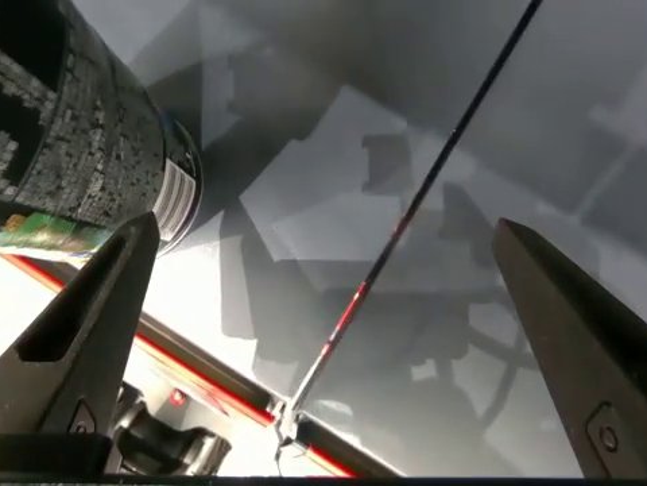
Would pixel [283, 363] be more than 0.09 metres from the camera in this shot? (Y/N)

Y

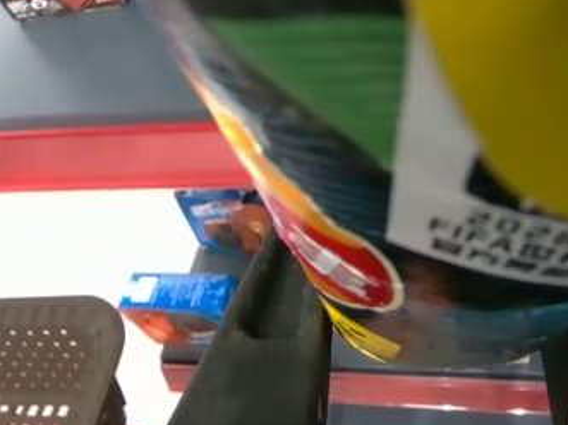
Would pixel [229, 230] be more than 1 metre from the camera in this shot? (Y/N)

N

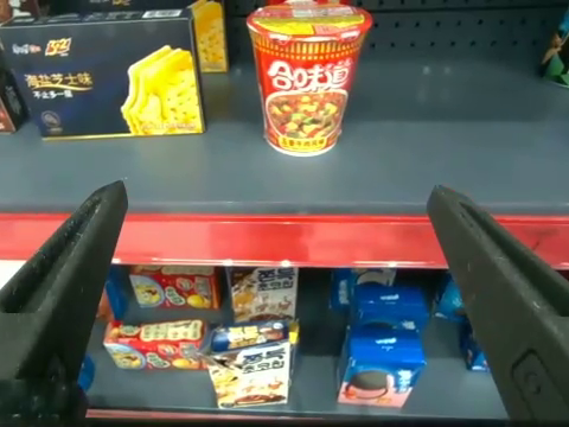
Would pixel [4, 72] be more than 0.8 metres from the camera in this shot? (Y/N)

N

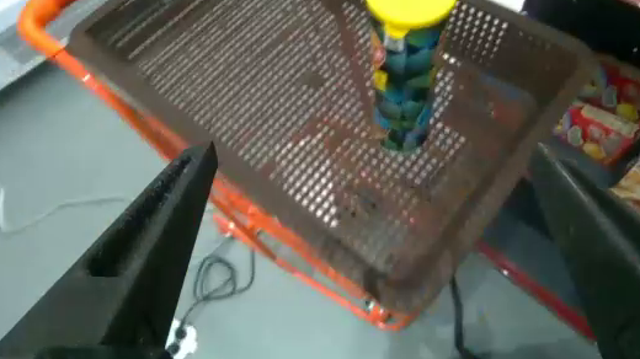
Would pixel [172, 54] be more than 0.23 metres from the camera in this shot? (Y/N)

Y

